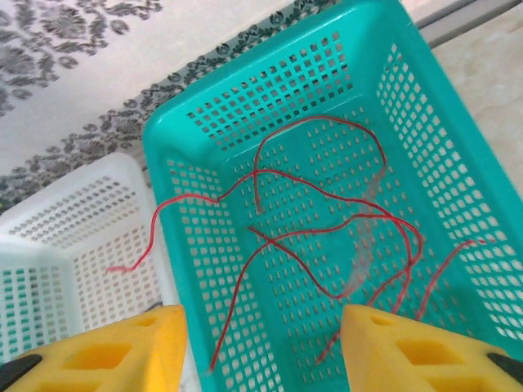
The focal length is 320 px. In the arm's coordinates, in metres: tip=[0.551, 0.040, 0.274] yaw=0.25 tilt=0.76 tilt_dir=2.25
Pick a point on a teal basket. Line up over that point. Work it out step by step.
Teal basket: pixel (356, 61)
Where the gripper would land: (355, 287)
Gap right in the picture: about 0.022 m
Gap up in the picture: about 0.220 m
Picture right, in the arm's axes = (cos(yaw), sin(yaw)) = (cos(0.25), sin(0.25)) = (0.969, 0.247)
Picture up, in the arm's axes = (-sin(yaw), cos(yaw)) = (-0.247, 0.969)
Move = gap right * picture right + gap up * picture up = 0.022 * (0.969, 0.247) + 0.220 * (-0.247, 0.969) = (-0.033, 0.219) m
Goal = tip + move = (0.551, 0.040) + (-0.033, 0.219) = (0.518, 0.259) m
Length of the move = sqrt((-0.033)^2 + 0.219^2) = 0.221 m
Lined up to begin with (within 0.02 m)? 0.221 >= 0.02, so no
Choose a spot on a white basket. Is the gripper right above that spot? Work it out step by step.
White basket: pixel (84, 224)
Where the gripper would land: (355, 287)
Gap right in the picture: about -0.332 m
Gap up in the picture: about 0.079 m
Picture right, in the arm's axes = (cos(yaw), sin(yaw)) = (cos(0.25), sin(0.25)) = (0.969, 0.247)
Picture up, in the arm's axes = (-sin(yaw), cos(yaw)) = (-0.247, 0.969)
Move = gap right * picture right + gap up * picture up = -0.332 * (0.969, 0.247) + 0.079 * (-0.247, 0.969) = (-0.341, -0.005) m
Goal = tip + move = (0.551, 0.040) + (-0.341, -0.005) = (0.210, 0.035) m
Length of the move = sqrt((-0.341)^2 + (-0.005)^2) = 0.341 m
Lined up (within 0.02 m)? 0.341 >= 0.02, so no
